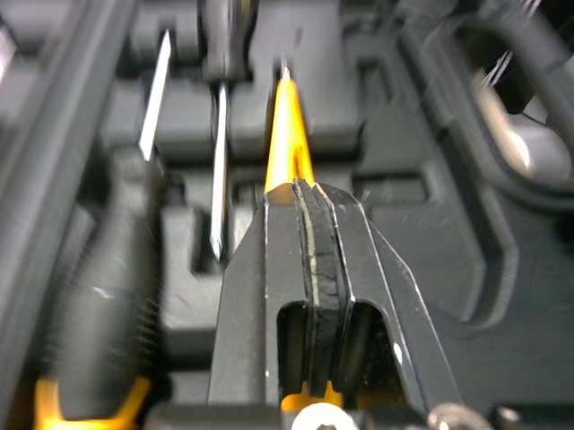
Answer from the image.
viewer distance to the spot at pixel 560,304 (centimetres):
10.2
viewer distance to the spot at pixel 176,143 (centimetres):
13.1
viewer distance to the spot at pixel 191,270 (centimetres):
10.2
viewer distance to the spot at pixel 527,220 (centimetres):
11.9
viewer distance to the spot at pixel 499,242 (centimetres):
11.7
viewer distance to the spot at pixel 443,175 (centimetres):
13.6
